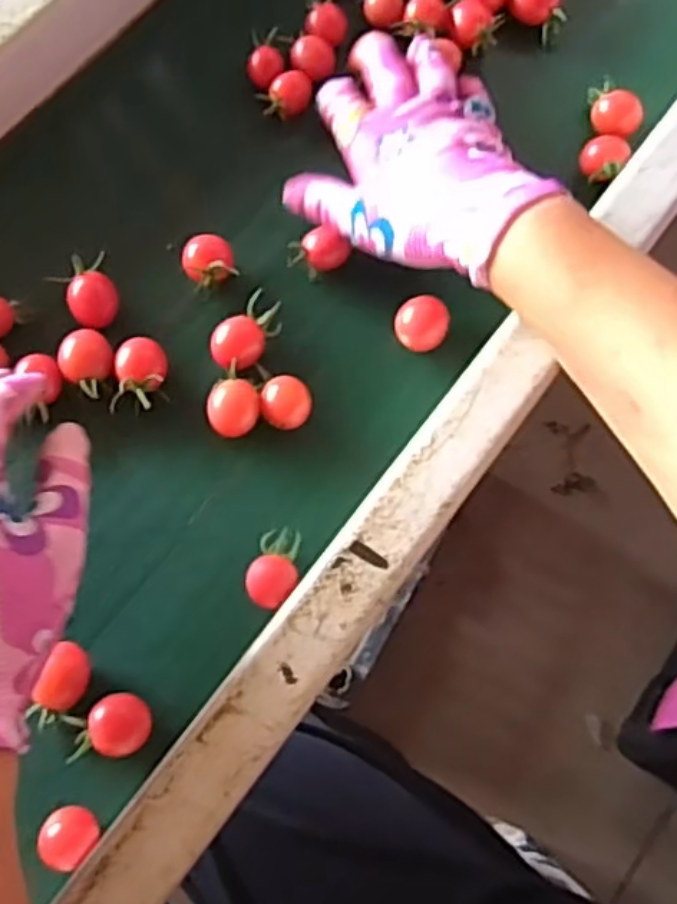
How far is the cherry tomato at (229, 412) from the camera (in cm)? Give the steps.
Endpoints: (233, 377), (233, 439)
Physical span ≈ 3.2 cm
Apparent span = 439 - 377 = 62 px
Focal length ≈ 860 px
Distance = focal length × physical span / apparent span = 860 × 3.2 / 62 = 44.4 cm
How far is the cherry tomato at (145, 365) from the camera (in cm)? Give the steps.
Endpoints: (143, 336), (143, 393)
Physical span ≈ 3.0 cm
Apparent span = 393 - 336 = 57 px
Distance = focal length × physical span / apparent span = 860 × 3.0 / 57 = 45.3 cm
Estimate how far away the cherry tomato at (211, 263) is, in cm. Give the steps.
Endpoints: (180, 262), (235, 262)
Physical span ≈ 3.0 cm
Apparent span = 235 - 180 = 55 px
Distance = focal length × physical span / apparent span = 860 × 3.0 / 55 = 46.9 cm
